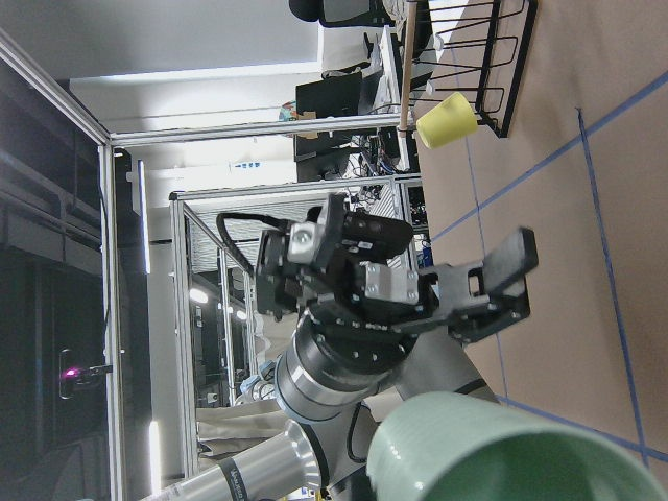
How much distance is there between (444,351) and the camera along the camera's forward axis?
19.42 inches

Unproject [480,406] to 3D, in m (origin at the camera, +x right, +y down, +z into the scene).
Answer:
(0.064, 0.069, 0.211)

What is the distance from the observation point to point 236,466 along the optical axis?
524 millimetres

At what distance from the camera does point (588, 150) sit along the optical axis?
0.632 metres

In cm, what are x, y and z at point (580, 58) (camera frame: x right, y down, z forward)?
(31.8, -24.6, 62.4)

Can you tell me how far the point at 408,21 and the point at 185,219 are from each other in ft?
4.921

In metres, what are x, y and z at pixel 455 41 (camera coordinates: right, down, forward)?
(0.263, -0.455, 1.056)

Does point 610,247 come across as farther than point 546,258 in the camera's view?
No

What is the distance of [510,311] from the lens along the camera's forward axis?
0.920 feet

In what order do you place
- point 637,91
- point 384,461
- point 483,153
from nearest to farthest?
point 384,461 → point 637,91 → point 483,153

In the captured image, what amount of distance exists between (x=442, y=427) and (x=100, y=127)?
1.399 meters

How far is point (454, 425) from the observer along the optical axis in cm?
19.6

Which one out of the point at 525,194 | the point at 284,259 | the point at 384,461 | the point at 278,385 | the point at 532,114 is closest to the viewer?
the point at 384,461

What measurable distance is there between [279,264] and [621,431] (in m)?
0.575

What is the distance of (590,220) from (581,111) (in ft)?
0.476

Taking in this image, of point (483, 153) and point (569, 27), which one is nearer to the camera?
point (569, 27)

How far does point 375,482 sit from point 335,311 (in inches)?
4.73

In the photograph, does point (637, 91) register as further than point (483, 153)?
No

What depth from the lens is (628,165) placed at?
55.6 centimetres

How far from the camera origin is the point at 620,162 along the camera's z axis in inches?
22.44

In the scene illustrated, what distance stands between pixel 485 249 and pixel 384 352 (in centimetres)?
73.0

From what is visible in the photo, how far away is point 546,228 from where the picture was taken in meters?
0.759

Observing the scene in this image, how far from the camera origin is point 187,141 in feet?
4.650
